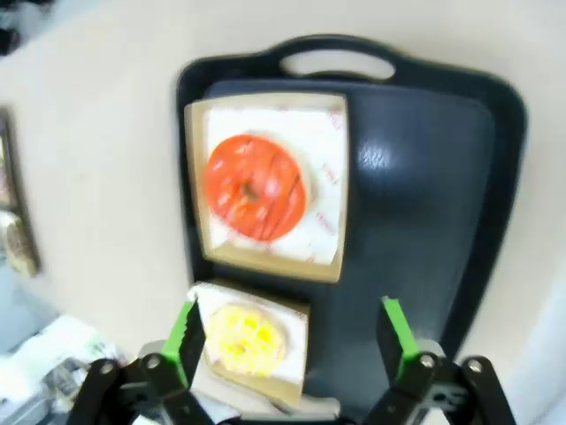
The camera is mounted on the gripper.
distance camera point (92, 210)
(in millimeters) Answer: 413
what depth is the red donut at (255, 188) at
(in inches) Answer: 10.1
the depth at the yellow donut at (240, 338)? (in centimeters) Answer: 32.5
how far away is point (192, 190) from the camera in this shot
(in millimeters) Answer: 307
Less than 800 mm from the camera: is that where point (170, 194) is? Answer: Yes
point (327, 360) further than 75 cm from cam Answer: No
